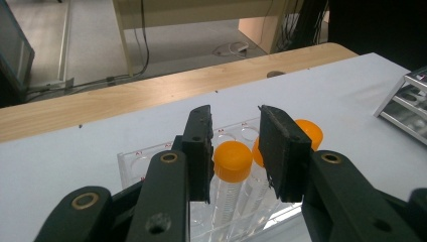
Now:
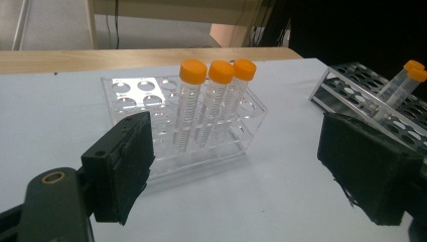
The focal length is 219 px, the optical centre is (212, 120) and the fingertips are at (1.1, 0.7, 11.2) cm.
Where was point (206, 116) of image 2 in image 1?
[253, 199]
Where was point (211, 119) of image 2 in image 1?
[259, 200]
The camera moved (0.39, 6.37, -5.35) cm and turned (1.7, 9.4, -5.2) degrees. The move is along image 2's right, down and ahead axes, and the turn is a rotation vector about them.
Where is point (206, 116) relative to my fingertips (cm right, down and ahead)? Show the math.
Match in image 1: (253, 199)
Lens distortion: small
Corrected for the turn = (253, 199) rotated by (-1.7, -9.4, 5.2) degrees = (209, 207)
Shift in y = 207 - 116 = 91 px
Pixels from centre = 207 - 120 = 87 px
Depth = (focal length * move down - pixels from centre * move ahead) / shift = (219 * 6.37 - 87 * (-5.35)) / 91 = (1395.03 - (-465.45)) / 91 = 1860.48 / 91 = 20.4 cm
Right of the camera = (x - centre x) * depth / focal length = (206 - 212) * 20.4 / 219 = -0.6 cm
Down from the camera = (y - centre y) * depth / focal length = (116 - 120) * 20.4 / 219 = -0.4 cm
From the fingertips = (right, down, depth) - fingertips = (-0.6, -0.4, 20.4) - (1.1, 0.7, 11.2) = (-1.7, -1.1, 9.2) cm
Between the fingers? no
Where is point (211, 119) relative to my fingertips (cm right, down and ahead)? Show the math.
Match in image 1: (259, 200)
Lens distortion: small
Corrected for the turn = (259, 200) rotated by (-1.7, -9.4, 5.2) degrees = (215, 208)
Shift in y = 208 - 119 = 89 px
Pixels from centre = 208 - 120 = 88 px
Depth = (focal length * move down - pixels from centre * move ahead) / shift = (219 * 6.37 - 88 * (-5.35)) / 89 = (1395.03 - (-470.8)) / 89 = 1865.83 / 89 = 21.0 cm
Right of the camera = (x - centre x) * depth / focal length = (211 - 212) * 21.0 / 219 = -0.1 cm
Down from the camera = (y - centre y) * depth / focal length = (119 - 120) * 21.0 / 219 = -0.1 cm
From the fingertips = (right, down, depth) - fingertips = (-0.1, -0.1, 21.0) - (1.1, 0.7, 11.2) = (-1.2, -0.8, 9.8) cm
Between the fingers? no
